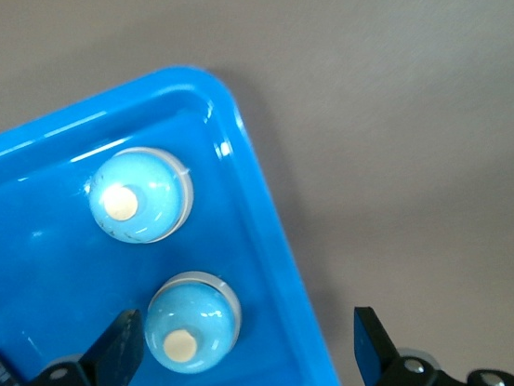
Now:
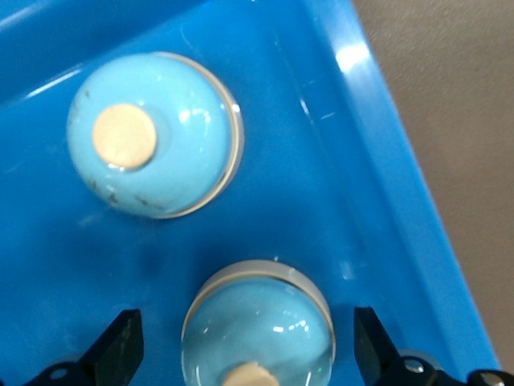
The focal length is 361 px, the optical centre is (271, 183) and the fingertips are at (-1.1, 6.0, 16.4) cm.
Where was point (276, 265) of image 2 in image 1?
[206, 275]
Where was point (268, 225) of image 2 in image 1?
[205, 250]
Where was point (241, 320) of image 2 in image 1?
[181, 306]
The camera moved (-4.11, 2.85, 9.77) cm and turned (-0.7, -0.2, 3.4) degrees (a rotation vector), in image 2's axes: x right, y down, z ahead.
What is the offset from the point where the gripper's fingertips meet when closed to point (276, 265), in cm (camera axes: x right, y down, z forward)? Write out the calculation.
Same point in image 1: (206, 275)
Lens distortion: small
Without the rotation = (206, 275) rotated by (0.7, 0.2, -3.4) degrees = (213, 274)
Shift in x = 213 − 276 = -63 px
Pixels from centre = 213 − 271 = -58 px
Depth = (focal length × move right − pixels from centre × move ahead) ÷ shift = (361 × (-4.11) − (-58) × 9.77) ÷ (-63) = (-1483.71 − (-566.66)) ÷ (-63) = -917.05 ÷ (-63) = 14.6 cm
Right of the camera = (x − centre x) × depth ÷ focal length = (276 − 271) × 14.6 ÷ 361 = 0.2 cm
Down from the camera = (y − centre y) × depth ÷ focal length = (265 − 183) × 14.6 ÷ 361 = 3.3 cm
From the fingertips = (right, down, depth) − fingertips = (0.2, 3.3, 14.6) − (-1.1, 6.0, 16.4) = (1.3, -2.7, -1.8) cm
Would closing now pinch that exact spot? no
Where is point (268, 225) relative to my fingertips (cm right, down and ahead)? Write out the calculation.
Same point in image 1: (205, 250)
Lens distortion: small
Without the rotation = (205, 250) rotated by (0.7, 0.2, -3.4) degrees = (210, 249)
Shift in x = 210 − 268 = -58 px
Pixels from centre = 210 − 271 = -61 px
Depth = (focal length × move right − pixels from centre × move ahead) ÷ shift = (361 × (-4.11) − (-61) × 9.77) ÷ (-58) = (-1483.71 − (-595.97)) ÷ (-58) = -887.74 ÷ (-58) = 15.3 cm
Right of the camera = (x − centre x) × depth ÷ focal length = (268 − 271) × 15.3 ÷ 361 = -0.1 cm
Down from the camera = (y − centre y) × depth ÷ focal length = (225 − 183) × 15.3 ÷ 361 = 1.8 cm
From the fingertips = (right, down, depth) − fingertips = (-0.1, 1.8, 15.3) − (-1.1, 6.0, 16.4) = (1.0, -4.2, -1.1) cm
Would closing now pinch that exact spot? no
